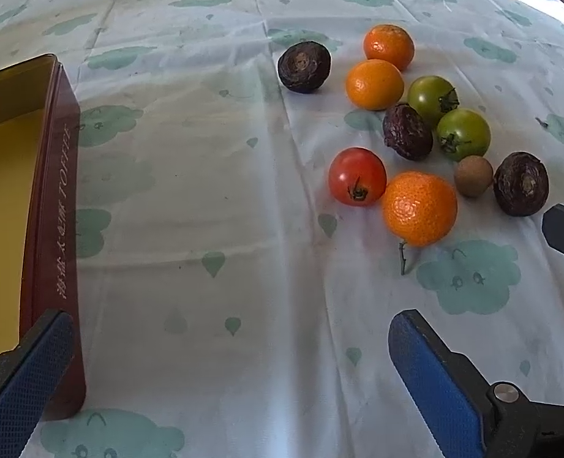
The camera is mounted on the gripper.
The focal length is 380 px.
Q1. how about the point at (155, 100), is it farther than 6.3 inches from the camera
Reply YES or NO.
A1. YES

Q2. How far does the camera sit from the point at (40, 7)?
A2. 38 centimetres

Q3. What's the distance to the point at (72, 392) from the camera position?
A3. 13 centimetres

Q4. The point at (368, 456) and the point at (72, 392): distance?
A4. 13 centimetres

